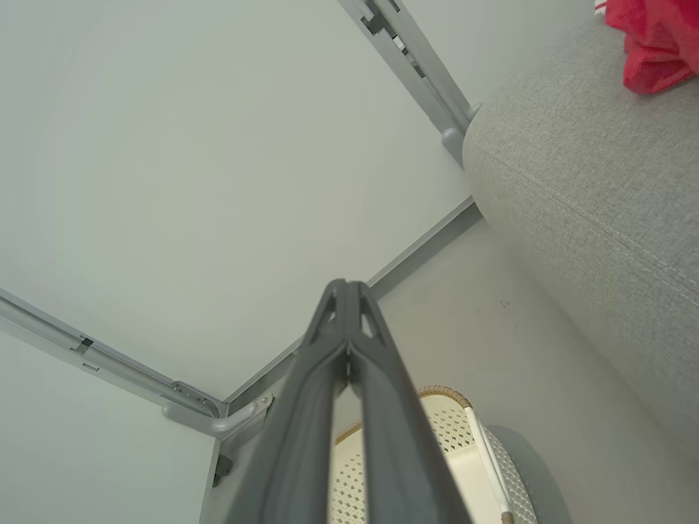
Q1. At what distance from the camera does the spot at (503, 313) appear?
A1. Measured from the camera, the spot at (503, 313) is 652 mm away.

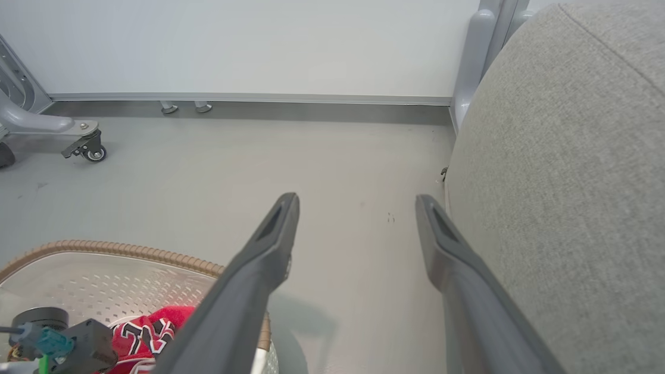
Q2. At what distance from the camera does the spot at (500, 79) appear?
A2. Measured from the camera, the spot at (500, 79) is 226 mm away.

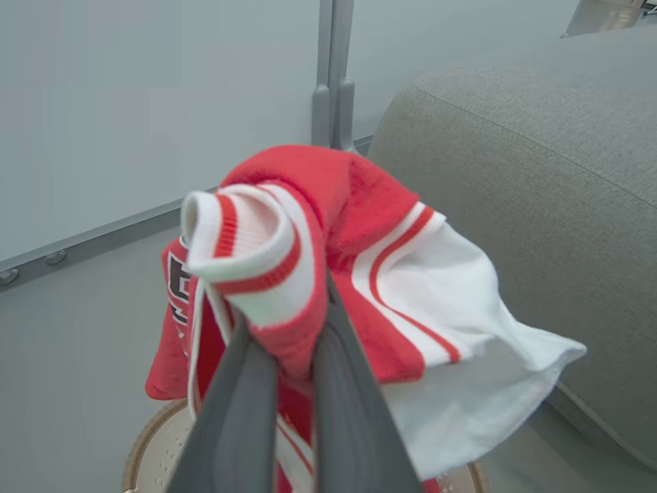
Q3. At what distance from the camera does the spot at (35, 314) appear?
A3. Measured from the camera, the spot at (35, 314) is 513 mm away.

